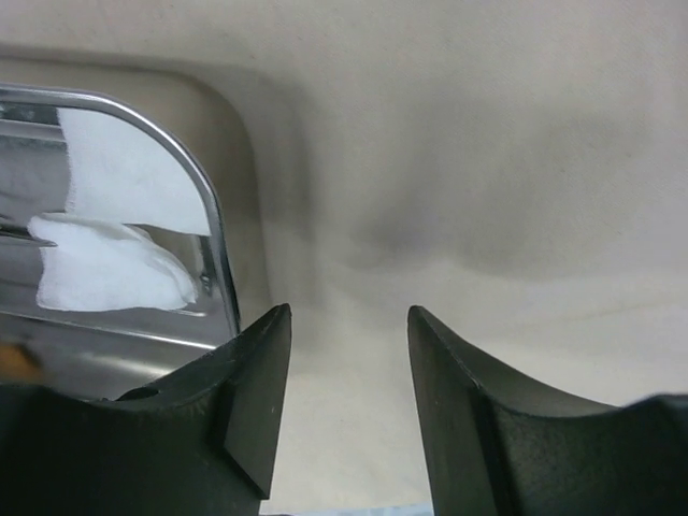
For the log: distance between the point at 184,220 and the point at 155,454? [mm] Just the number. 127
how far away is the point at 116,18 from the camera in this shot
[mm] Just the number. 127
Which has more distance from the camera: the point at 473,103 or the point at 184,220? point at 184,220
